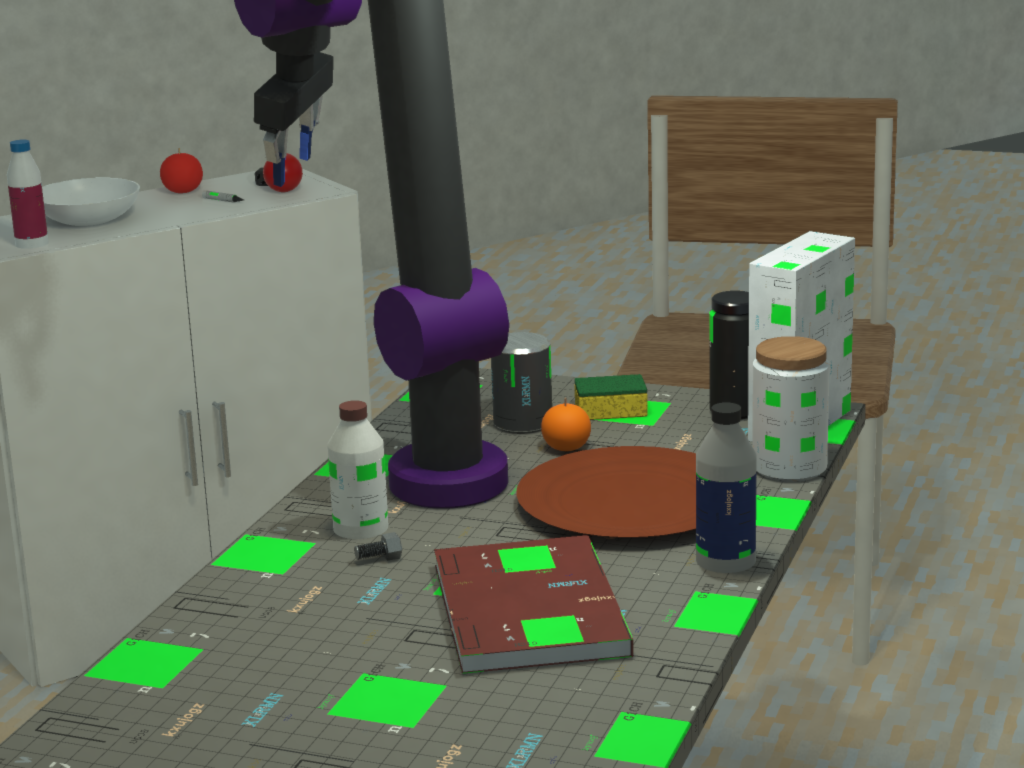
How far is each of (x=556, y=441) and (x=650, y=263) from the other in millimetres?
3084

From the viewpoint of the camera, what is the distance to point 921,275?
524.6 cm

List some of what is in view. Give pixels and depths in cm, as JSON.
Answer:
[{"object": "bottle", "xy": [726, 495], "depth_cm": 205.3}, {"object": "bolt", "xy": [382, 547], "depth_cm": 213.6}]

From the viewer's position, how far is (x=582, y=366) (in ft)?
15.339

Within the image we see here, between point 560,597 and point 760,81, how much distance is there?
4233mm

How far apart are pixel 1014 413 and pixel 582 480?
2.225 m

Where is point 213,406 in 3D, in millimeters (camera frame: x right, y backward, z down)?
(-495, -3328, 37)

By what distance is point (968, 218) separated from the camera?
225.92 inches

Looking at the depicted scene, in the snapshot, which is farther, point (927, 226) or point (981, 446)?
point (927, 226)

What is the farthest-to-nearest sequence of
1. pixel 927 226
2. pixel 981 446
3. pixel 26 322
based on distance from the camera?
pixel 927 226 → pixel 981 446 → pixel 26 322

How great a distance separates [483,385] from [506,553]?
0.565 metres

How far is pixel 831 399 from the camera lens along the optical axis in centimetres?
245.3

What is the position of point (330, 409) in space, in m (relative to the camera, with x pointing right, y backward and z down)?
(-0.313, -3.455, 0.044)

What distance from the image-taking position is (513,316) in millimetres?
5041

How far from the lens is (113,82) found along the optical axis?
490.4 centimetres

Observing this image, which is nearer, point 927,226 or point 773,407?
point 773,407

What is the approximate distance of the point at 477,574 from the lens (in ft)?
6.745

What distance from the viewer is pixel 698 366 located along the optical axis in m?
3.297
